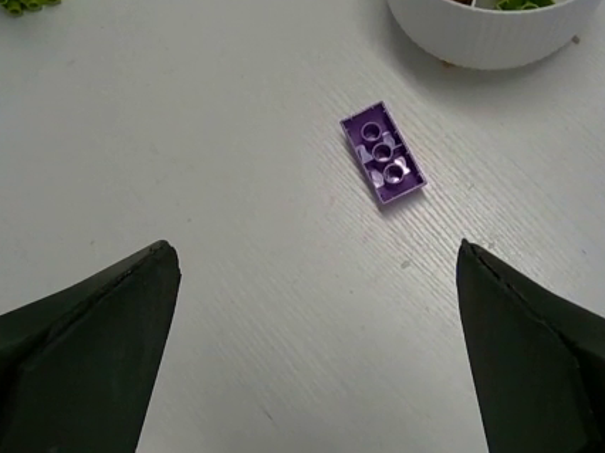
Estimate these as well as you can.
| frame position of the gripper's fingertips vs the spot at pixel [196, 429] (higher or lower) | higher |
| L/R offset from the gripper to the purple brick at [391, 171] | right by 1.5 inches |
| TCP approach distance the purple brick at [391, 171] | 6.4 inches |
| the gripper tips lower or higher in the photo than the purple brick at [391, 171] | lower |
